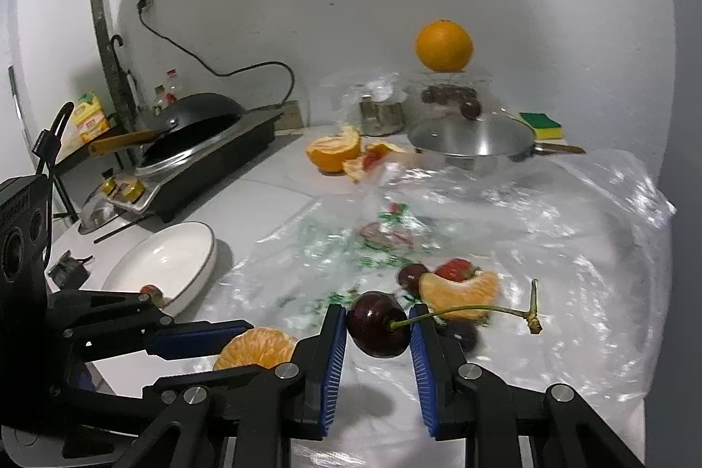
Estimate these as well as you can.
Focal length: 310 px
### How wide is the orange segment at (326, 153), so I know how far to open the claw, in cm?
roughly 8.0 centimeters

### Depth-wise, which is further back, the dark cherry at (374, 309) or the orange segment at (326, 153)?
the orange segment

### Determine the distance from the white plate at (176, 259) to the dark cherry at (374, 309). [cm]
roughly 35.4 centimeters

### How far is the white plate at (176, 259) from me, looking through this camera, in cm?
roughly 34.7 centimeters

